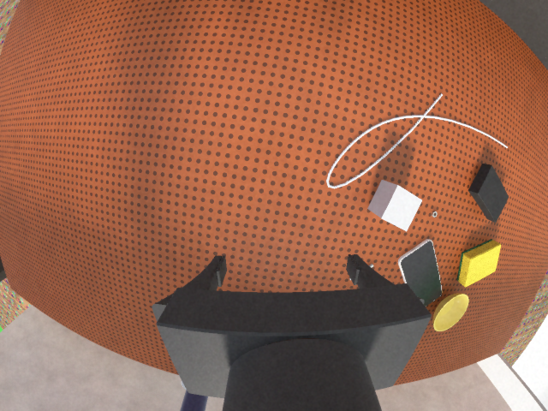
Distance between the phone at (x=421, y=271) and the bowl at (x=449, y=311) please
I need it in m. Answer: Roughly 0.188 m.
The bowl at (x=449, y=311) is how far from the camera? I need it in m. Answer: Roughly 0.388 m.
I want to know how far the sponge at (x=478, y=262) is from the camera. I need it in m. Answer: Roughly 0.326 m.
Does the cube at (x=395, y=205) fall at a range of less than 0.5 m from the camera? (Y/N) Answer: Y.
